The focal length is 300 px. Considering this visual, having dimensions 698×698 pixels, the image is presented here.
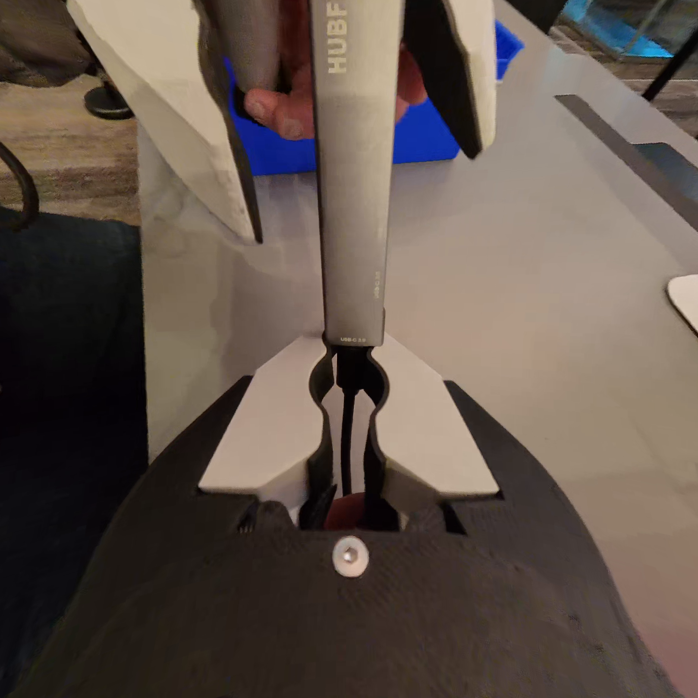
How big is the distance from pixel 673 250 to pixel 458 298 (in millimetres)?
275

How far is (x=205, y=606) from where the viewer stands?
0.044 m

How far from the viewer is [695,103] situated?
2.338 m

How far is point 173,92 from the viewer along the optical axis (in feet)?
0.204

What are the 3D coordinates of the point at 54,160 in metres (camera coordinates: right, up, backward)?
(-1.185, 0.759, -1.213)

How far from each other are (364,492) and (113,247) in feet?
1.010

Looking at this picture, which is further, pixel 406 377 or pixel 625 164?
pixel 625 164

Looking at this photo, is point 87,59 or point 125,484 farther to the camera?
point 125,484

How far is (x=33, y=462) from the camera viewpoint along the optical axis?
0.196 metres

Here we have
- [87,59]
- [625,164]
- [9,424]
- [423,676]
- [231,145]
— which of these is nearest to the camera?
[423,676]

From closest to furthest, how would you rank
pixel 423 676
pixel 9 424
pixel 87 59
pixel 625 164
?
pixel 423 676 → pixel 87 59 → pixel 9 424 → pixel 625 164

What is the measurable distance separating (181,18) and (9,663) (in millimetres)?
290

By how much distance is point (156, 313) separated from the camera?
0.704ft

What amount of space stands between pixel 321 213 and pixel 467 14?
55 mm

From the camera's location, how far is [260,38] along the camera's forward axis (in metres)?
0.115

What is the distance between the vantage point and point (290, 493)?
0.068m

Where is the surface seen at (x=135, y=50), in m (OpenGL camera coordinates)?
(-0.043, 0.060, -0.061)

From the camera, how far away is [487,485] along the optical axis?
0.065 m

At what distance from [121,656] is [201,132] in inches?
3.52

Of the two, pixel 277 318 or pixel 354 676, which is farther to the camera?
pixel 277 318

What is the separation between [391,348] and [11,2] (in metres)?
0.222

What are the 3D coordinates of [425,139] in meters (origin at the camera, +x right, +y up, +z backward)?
(0.080, 0.217, -0.312)

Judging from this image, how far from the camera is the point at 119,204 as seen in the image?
1.157m
